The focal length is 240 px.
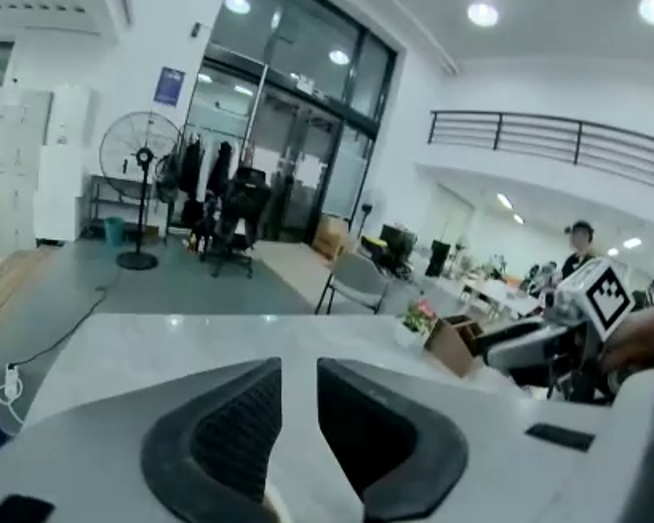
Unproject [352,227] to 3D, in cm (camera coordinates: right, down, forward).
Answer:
(54.6, -70.5, 506.9)

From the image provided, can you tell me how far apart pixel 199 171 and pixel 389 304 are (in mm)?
3041

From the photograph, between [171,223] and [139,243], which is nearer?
[139,243]

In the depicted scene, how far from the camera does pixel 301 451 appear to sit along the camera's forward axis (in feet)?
1.113

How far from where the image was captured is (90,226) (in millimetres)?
2094

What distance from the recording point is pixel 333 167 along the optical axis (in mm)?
4382

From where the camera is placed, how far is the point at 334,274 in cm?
188.3

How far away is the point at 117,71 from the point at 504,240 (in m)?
9.223

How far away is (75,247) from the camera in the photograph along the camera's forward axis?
1.739m

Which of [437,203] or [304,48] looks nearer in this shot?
[304,48]

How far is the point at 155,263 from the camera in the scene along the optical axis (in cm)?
212.3

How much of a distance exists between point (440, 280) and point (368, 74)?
16.372 ft

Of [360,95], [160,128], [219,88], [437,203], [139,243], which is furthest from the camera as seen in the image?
[437,203]

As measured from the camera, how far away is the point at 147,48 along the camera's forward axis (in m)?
1.777

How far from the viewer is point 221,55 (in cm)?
246.7

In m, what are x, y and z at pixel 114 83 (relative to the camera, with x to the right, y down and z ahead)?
(-2.421, -2.057, 1.733)

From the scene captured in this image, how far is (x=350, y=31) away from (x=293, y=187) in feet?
10.839

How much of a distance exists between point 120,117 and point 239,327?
124.64 inches

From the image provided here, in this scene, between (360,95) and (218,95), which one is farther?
(360,95)

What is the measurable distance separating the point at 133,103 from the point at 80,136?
76.4 cm

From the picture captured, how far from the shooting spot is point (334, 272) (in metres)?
1.881

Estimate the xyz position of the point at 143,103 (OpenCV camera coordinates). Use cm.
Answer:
(-215.5, -188.7, 203.5)

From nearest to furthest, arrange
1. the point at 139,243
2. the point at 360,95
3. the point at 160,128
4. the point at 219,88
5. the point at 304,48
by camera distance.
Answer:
the point at 139,243 < the point at 160,128 < the point at 219,88 < the point at 304,48 < the point at 360,95
